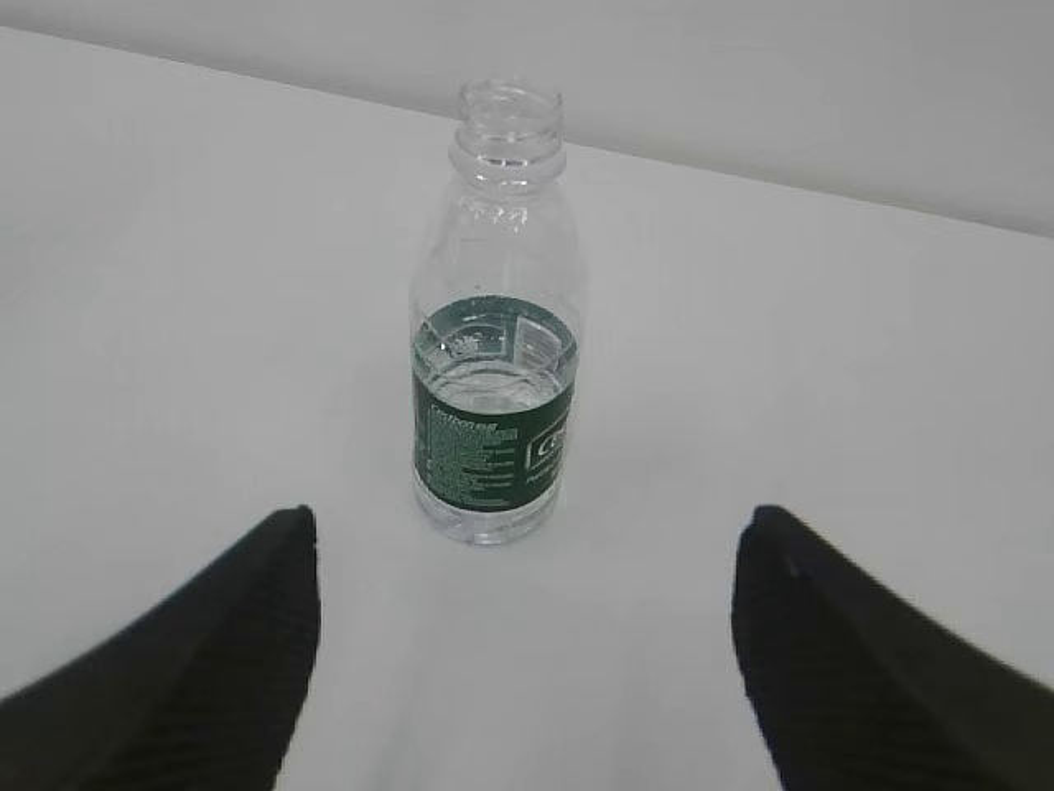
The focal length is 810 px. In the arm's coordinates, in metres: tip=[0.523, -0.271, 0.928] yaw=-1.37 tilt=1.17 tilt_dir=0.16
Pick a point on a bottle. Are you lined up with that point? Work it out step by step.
Bottle: at (496, 404)
Going straight down, the gripper lands: below the image
Gap right in the image ≈ 0.004 m
Gap up in the image ≈ 0.106 m
Image right, in the arm's axes = (cos(yaw), sin(yaw)) = (cos(-1.37), sin(-1.37)) = (0.199, -0.980)
Image up, in the arm's axes = (-sin(yaw), cos(yaw)) = (0.980, 0.199)
Move = gap right · image right + gap up · image up = 0.004 · (0.199, -0.980) + 0.106 · (0.980, 0.199) = (0.105, 0.017) m
New position = tip + move = (0.523, -0.271) + (0.105, 0.017) = (0.628, -0.254) m
Length of the move = √(0.105² + 0.017²) = 0.106 m
Lined up (within 0.02 m)? 0.106 ≥ 0.02, so no
